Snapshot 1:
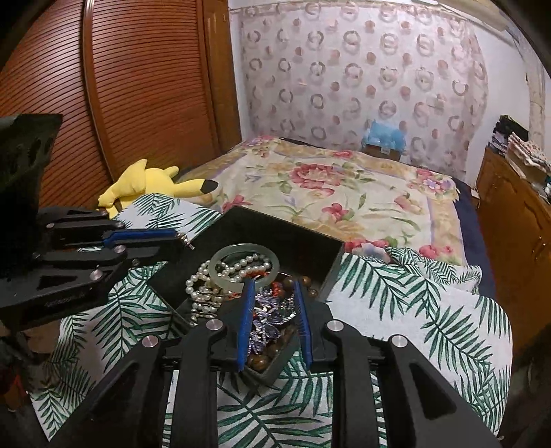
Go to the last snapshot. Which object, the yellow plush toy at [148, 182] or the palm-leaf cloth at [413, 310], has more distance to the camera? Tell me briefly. Looks like the yellow plush toy.
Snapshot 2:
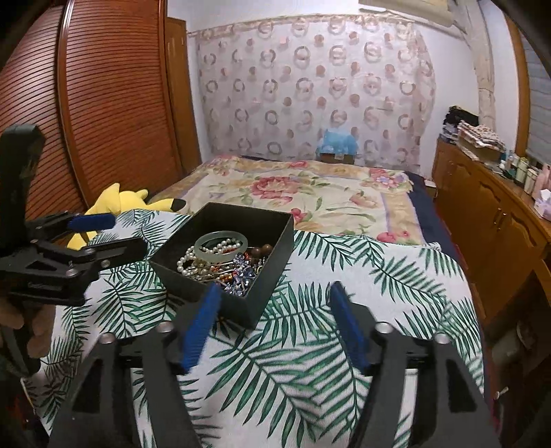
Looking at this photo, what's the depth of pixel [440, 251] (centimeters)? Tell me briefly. It's about 61.6 centimetres away.
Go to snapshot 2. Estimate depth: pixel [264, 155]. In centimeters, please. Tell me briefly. About 209.2 centimetres from the camera.
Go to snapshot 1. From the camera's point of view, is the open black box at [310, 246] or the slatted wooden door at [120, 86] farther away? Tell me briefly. The slatted wooden door sits farther back.
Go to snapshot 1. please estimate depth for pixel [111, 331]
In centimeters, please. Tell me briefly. 17.4 centimetres from the camera.
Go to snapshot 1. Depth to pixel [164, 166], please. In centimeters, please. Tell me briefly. Around 97.4 centimetres.
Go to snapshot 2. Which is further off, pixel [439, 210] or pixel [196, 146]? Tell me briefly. Pixel [196, 146] is the farther one.
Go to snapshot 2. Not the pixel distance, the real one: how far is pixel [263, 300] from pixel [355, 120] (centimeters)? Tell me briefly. About 194.7 centimetres.
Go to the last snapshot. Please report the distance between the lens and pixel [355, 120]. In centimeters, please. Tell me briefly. I'd estimate 163.9 centimetres.
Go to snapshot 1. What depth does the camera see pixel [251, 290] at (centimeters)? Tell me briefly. Pixel [251, 290] sits about 10.8 centimetres away.
